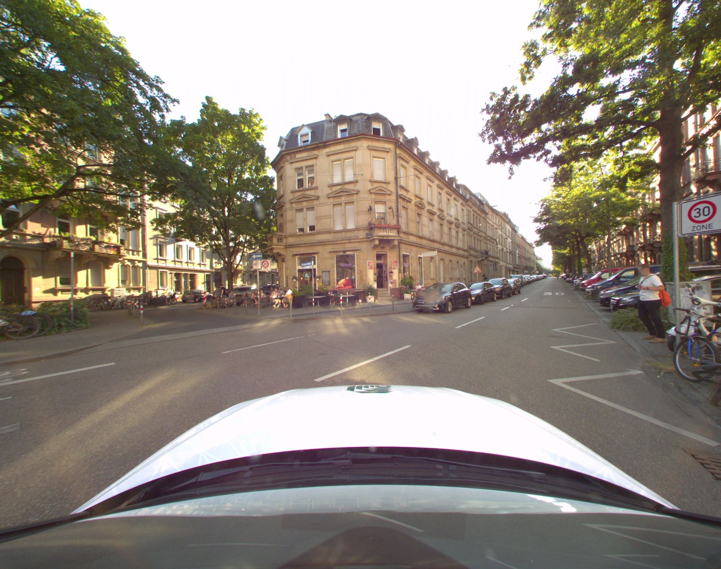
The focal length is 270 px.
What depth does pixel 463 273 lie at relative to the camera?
117 feet

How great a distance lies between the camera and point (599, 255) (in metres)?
79.4

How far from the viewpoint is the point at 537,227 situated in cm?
2925

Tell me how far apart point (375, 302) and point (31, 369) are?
51.7ft

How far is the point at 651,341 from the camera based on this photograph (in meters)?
6.10

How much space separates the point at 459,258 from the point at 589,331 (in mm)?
27859

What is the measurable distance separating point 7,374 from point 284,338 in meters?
5.49

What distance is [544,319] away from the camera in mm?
10123

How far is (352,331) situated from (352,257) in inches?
656

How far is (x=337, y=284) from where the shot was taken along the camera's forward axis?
2126 centimetres

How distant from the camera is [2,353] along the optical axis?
702cm

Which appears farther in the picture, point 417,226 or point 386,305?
point 417,226

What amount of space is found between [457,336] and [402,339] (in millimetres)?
1563

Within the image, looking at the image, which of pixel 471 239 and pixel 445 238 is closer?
pixel 445 238

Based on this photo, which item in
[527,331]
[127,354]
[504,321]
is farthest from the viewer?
[504,321]

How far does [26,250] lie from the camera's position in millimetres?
18252

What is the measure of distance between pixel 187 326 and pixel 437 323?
10154 millimetres

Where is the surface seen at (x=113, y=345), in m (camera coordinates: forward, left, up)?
(8.02, 7.50, -1.84)

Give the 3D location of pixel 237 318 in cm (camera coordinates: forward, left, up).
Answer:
(1421, 677, -184)

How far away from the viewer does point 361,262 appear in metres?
20.6

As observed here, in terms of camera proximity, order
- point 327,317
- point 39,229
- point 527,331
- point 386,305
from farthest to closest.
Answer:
1. point 39,229
2. point 386,305
3. point 327,317
4. point 527,331

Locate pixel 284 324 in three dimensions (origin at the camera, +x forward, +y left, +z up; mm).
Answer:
(11862, 3553, -1793)
